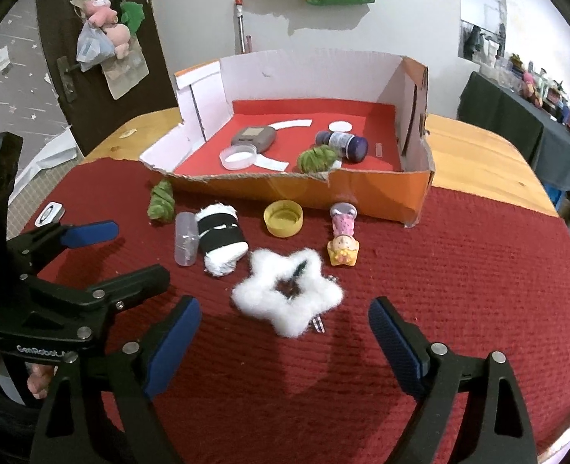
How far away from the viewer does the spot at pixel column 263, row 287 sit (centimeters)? 14.0 centimeters.
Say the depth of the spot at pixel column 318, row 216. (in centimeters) 19.6 centimeters.
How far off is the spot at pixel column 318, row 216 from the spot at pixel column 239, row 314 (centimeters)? 10.1 centimeters.
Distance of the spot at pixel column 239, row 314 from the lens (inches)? 5.8 inches.
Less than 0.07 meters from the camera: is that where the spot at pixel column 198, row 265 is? No.
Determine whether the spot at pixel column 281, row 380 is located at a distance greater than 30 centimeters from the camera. No.
